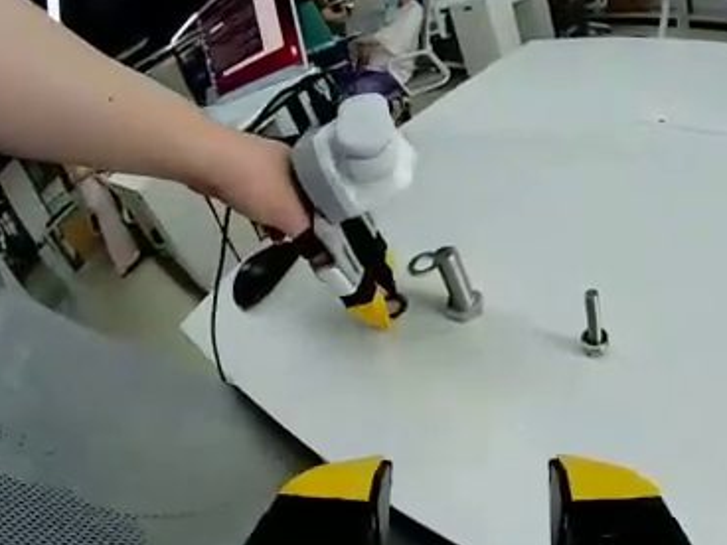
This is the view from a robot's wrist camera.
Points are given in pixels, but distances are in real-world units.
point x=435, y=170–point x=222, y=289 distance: 35.9 cm
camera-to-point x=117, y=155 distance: 23.2 cm
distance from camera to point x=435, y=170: 59.0 cm
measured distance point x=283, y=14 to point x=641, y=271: 70.1 cm
